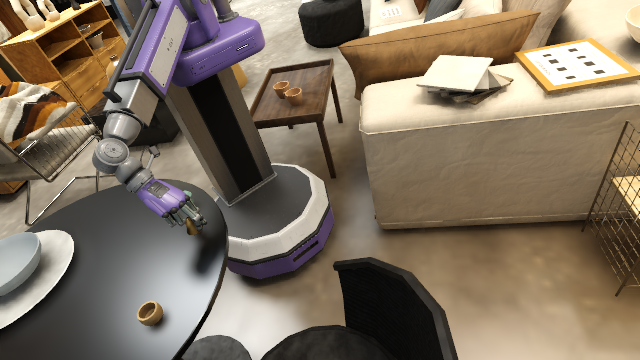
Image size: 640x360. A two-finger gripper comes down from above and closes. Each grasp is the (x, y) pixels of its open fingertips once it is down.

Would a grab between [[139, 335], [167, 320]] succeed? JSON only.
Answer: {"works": false, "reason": "slips"}

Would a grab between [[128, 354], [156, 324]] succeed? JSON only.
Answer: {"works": false, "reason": "finger_hits_object"}

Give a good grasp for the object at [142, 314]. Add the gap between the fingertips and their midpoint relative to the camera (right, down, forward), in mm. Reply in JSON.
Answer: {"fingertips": [[138, 329], [165, 302]], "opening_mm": 68, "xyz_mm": [-350, 282, 747]}

